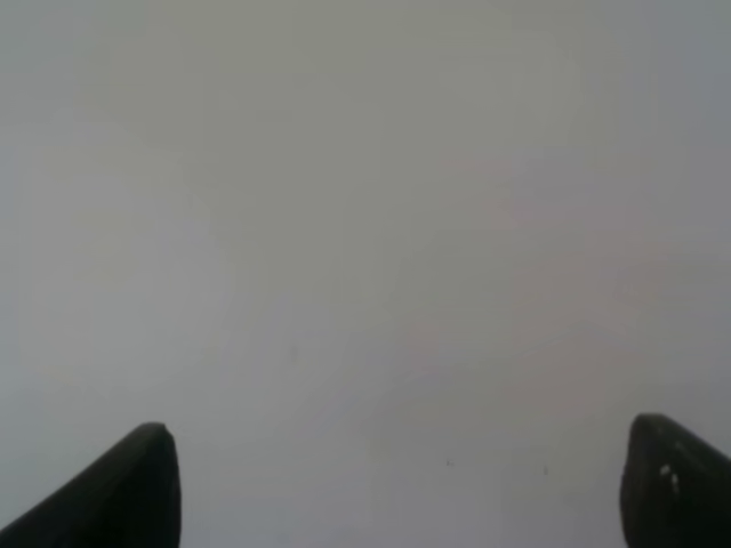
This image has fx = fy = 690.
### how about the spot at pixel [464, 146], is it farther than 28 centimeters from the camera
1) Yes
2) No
1)

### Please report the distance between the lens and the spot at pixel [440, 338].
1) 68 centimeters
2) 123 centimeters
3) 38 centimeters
3)

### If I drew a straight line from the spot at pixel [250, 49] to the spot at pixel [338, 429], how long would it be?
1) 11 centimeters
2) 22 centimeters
2)

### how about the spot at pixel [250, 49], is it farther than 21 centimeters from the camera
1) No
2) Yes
2)

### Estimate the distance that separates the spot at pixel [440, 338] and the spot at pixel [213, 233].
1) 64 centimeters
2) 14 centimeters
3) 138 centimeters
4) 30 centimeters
2)

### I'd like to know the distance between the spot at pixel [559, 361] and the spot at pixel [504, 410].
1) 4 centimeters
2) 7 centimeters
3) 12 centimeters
1)

